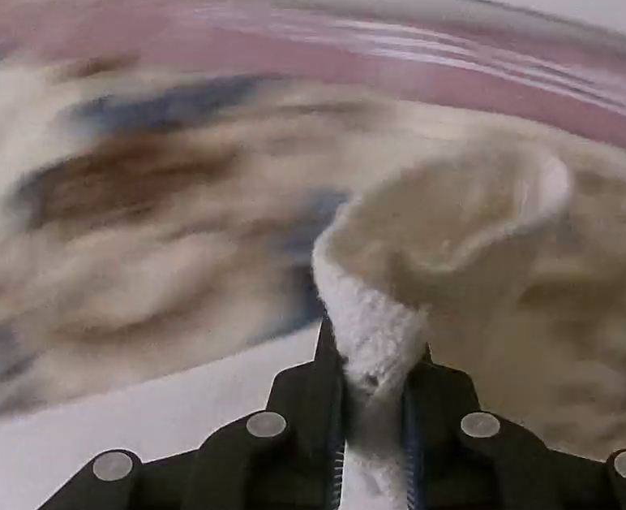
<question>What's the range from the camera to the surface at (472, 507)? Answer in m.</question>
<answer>About 0.062 metres from the camera.</answer>
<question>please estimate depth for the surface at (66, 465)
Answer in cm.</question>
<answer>Looks like 19.9 centimetres.</answer>
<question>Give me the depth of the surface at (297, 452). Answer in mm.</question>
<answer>About 73 millimetres.</answer>
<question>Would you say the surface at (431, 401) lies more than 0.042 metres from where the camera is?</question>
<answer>Yes</answer>
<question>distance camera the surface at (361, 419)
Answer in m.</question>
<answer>0.087 metres.</answer>
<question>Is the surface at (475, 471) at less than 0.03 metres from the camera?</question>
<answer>No</answer>
